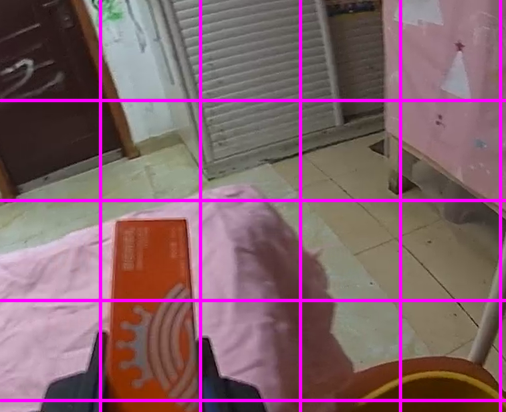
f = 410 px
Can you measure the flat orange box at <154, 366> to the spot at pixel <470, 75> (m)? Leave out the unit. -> 1.30
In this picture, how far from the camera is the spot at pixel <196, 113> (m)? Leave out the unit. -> 1.83
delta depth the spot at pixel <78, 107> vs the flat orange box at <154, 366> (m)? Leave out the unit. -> 2.12
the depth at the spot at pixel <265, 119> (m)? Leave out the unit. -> 1.97
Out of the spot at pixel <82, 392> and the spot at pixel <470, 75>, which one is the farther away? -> spot at pixel <470, 75>
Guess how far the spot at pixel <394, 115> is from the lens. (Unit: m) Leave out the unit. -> 1.49
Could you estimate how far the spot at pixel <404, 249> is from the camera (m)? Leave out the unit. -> 1.40
